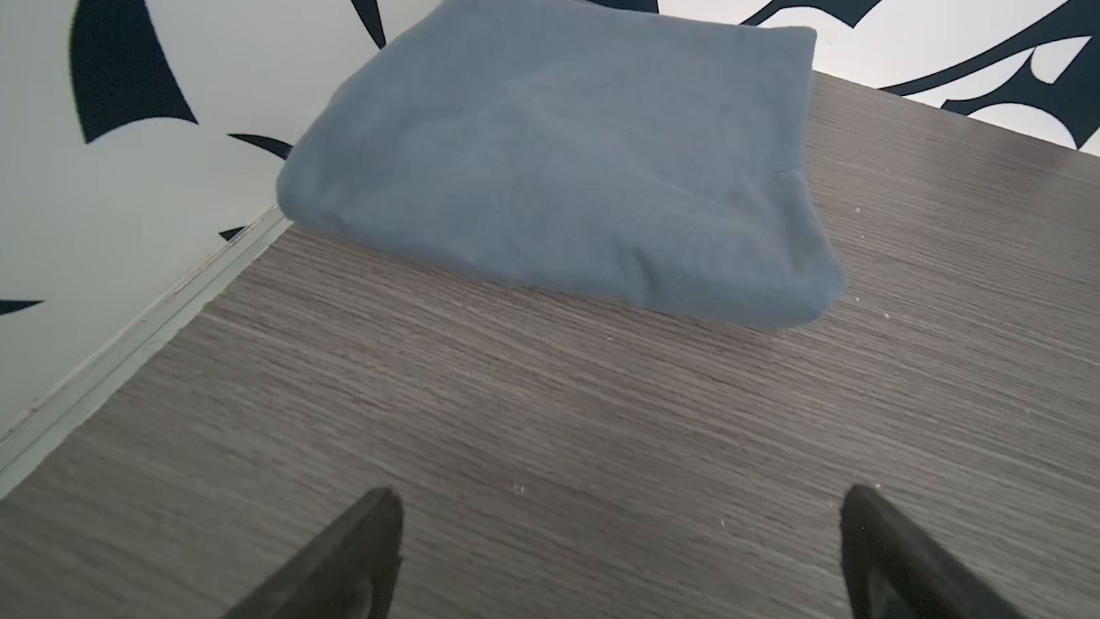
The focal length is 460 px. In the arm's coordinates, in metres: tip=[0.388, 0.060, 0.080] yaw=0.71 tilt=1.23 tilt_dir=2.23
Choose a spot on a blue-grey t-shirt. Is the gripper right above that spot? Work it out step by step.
Blue-grey t-shirt: pixel (568, 162)
Spot straight below the gripper: (579, 589)
Gap right in the image ≈ -0.016 m
Gap up in the image ≈ 0.153 m
Image right, in the arm's axes = (cos(yaw), sin(yaw)) = (cos(0.71), sin(0.71)) = (0.758, 0.652)
Image up, in the arm's axes = (-sin(yaw), cos(yaw)) = (-0.652, 0.758)
Move = gap right · image right + gap up · image up = -0.016 · (0.758, 0.652) + 0.153 · (-0.652, 0.758) = (-0.112, 0.106) m
Target = tip + move = (0.388, 0.060) + (-0.112, 0.106) = (0.276, 0.166) m
Distance to move = √((-0.112)² + 0.106²) = 0.154 m
Lined up (within 0.02 m)? 0.154 ≥ 0.02, so no
